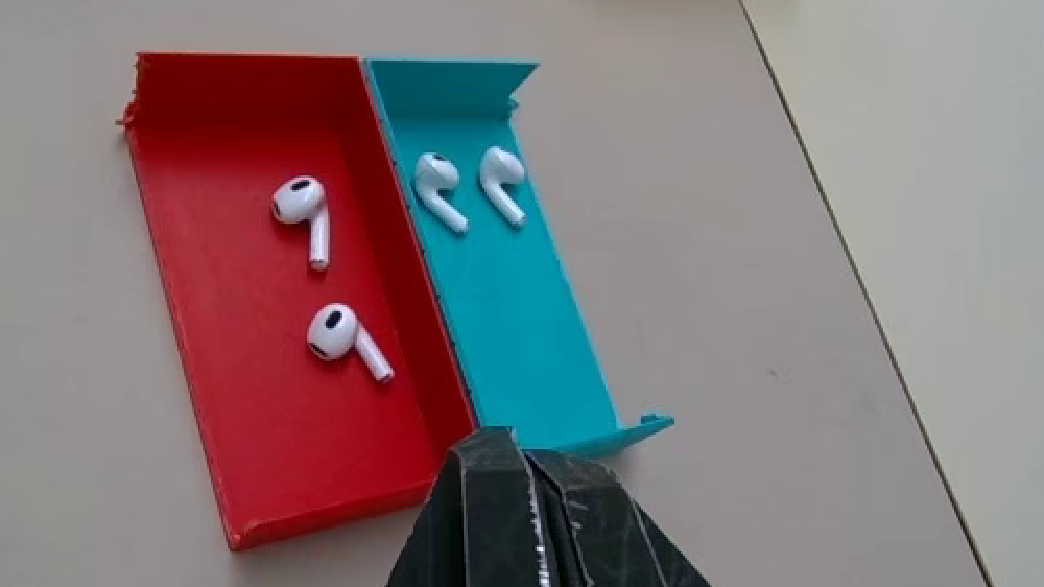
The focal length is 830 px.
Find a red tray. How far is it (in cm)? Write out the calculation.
Position in the image: (314, 448)
Endpoints: (243, 57), (360, 516)
Apparent size = √((360 − 243)² + (516 − 57)²) = 474 px
Real size ≈ 14.7 cm
Depth = focal length × real size / apparent size = 830 × 14.7 / 474 = 25.7 cm
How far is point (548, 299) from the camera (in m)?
0.309
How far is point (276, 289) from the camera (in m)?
0.266
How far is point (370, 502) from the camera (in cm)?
23.8
